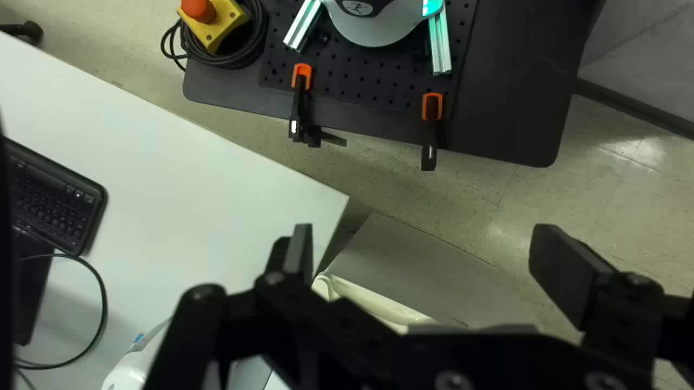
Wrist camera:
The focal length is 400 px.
How far off is the spot at pixel [130, 19] from whoever took this picture?
A: 254.0 centimeters B: 156.3 centimeters C: 412.7 centimeters
Answer: B
Let me know the depth of the spot at pixel [179, 195].
A: 36.5 centimeters B: 76.6 centimeters C: 160.8 centimeters
Answer: B
I need the actual distance from the spot at pixel [555, 50] to the spot at pixel [184, 308], not the on-screen one.
A: 63.9 centimeters B: 28.0 centimeters C: 42.3 centimeters
Answer: A
Pick the nearer of the spot at pixel [555, 50] and the spot at pixel [540, 270].
A: the spot at pixel [540, 270] B: the spot at pixel [555, 50]
Answer: A
Length of the straight line joining the spot at pixel [179, 195] and the spot at pixel [130, 19]?
A: 329.2 centimeters B: 118.3 centimeters C: 197.3 centimeters
Answer: B
